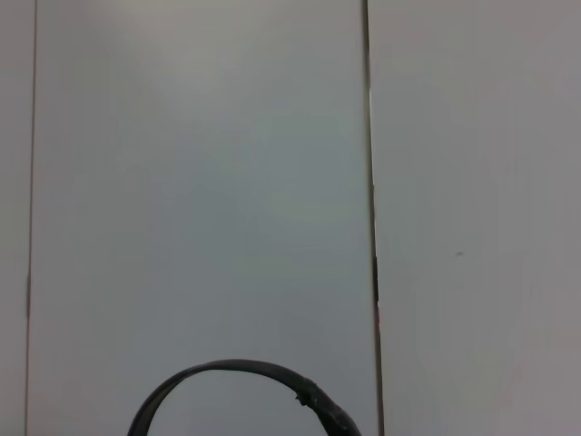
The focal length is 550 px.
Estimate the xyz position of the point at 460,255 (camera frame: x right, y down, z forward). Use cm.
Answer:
(14.4, 3.2, 48.4)

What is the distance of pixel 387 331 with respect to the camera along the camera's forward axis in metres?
0.50

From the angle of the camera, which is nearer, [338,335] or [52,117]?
[338,335]

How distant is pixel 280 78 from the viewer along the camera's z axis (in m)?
0.55

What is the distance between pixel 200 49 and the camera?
58.5 centimetres

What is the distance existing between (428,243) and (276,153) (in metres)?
0.17

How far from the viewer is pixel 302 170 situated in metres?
0.54

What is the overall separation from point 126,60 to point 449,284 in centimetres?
41.7

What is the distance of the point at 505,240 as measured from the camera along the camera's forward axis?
0.47 meters

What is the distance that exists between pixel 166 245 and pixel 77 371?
169 millimetres

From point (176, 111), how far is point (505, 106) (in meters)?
0.33

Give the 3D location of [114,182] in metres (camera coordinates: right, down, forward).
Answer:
(-0.198, -0.041, 0.603)

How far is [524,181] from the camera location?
1.557 ft

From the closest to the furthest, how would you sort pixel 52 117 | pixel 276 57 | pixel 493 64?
pixel 493 64 → pixel 276 57 → pixel 52 117

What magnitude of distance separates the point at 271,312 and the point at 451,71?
0.920 ft

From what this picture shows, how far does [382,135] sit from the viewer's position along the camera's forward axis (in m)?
0.52

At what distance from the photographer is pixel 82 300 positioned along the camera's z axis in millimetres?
602

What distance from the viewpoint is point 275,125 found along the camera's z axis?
551 millimetres

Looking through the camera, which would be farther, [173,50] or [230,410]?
[173,50]

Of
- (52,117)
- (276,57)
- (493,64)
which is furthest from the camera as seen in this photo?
(52,117)

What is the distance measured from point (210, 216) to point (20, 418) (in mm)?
312

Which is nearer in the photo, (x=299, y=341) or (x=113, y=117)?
(x=299, y=341)

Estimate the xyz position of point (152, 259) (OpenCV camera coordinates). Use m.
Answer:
(-0.152, 0.042, 0.580)
